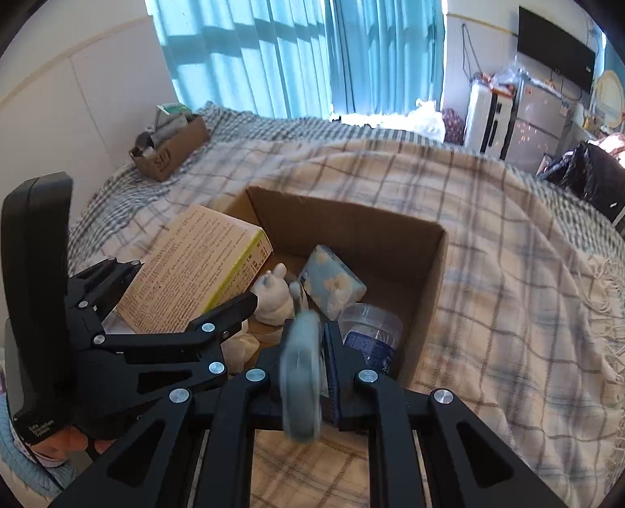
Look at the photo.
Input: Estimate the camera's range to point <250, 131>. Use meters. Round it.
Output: 0.58 m from the camera.
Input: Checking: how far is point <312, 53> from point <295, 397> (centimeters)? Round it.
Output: My estimate is 203 cm.
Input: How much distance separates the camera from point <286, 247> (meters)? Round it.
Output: Maybe 0.32 m.
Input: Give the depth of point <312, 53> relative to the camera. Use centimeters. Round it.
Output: I'd say 140 cm.
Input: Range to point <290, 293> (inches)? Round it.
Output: The camera is 10 in from point <290, 293>.
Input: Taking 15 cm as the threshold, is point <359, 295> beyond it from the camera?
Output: yes
